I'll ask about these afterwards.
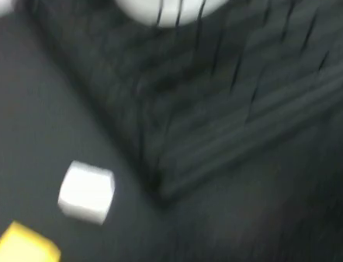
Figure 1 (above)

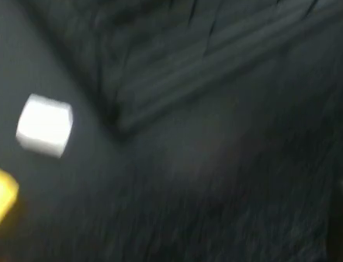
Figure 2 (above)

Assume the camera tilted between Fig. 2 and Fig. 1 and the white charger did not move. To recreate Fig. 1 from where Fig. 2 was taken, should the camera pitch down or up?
up
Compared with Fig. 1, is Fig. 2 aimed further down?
yes
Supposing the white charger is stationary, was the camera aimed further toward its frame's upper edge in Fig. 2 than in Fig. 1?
no
